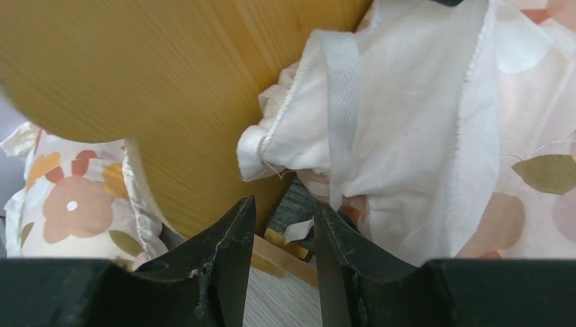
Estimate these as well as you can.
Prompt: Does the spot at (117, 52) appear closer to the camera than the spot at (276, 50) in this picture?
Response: Yes

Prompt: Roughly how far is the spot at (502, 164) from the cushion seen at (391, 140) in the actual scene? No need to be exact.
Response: Looks like 2 inches.

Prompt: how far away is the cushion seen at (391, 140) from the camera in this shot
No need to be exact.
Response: It's roughly 5 inches from the lens.

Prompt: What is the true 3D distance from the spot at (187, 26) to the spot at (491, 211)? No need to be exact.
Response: 5 inches

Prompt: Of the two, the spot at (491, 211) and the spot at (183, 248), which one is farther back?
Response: Looks like the spot at (491, 211).

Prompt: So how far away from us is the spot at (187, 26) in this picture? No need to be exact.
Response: About 5 inches.

